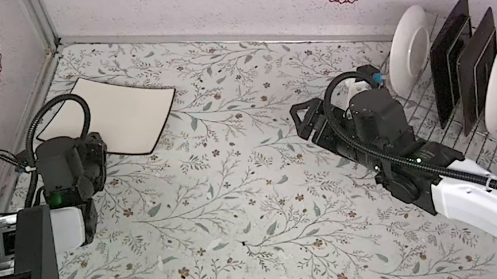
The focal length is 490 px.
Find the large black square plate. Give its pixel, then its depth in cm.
(453, 34), 98.0 cm
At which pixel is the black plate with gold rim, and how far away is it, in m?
(474, 63), 0.932 m
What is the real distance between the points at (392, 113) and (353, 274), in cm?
39.0
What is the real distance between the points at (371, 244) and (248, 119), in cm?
36.5
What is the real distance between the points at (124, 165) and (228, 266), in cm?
30.5
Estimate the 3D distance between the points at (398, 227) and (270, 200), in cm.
24.8
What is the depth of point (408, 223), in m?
0.937
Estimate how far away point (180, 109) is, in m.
1.109
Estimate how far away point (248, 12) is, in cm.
122.8
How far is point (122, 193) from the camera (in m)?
0.974
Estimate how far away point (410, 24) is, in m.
1.031
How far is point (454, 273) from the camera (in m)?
0.879
